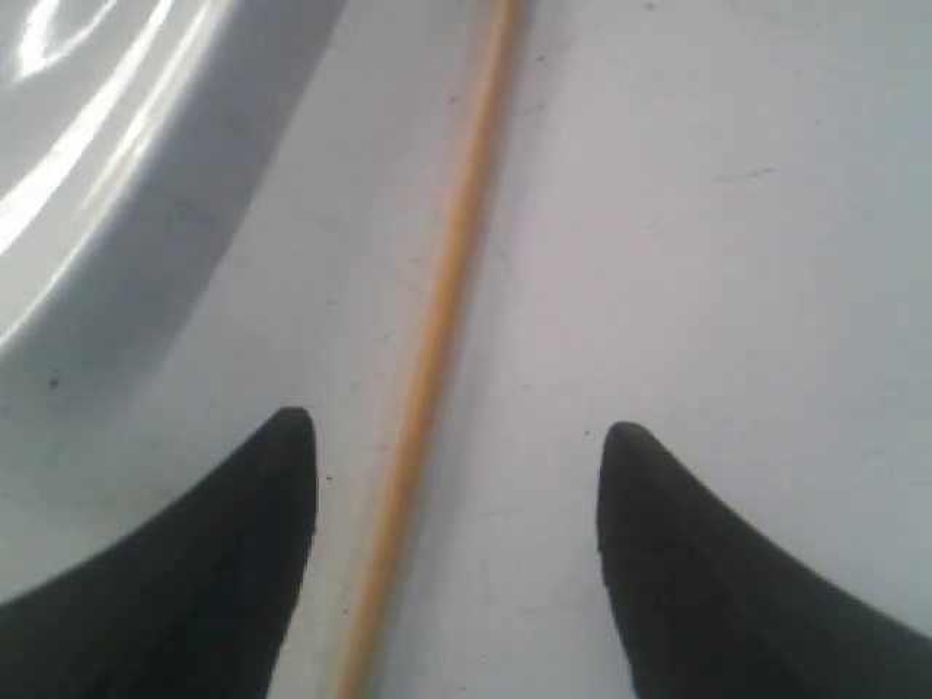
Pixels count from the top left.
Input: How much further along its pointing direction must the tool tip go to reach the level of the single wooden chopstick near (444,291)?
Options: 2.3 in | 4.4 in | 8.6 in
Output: 2.3 in
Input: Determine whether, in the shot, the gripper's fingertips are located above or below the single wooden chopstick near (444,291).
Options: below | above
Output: below
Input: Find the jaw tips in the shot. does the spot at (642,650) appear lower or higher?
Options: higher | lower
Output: lower
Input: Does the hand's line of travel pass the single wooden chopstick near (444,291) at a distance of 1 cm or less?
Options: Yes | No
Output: No
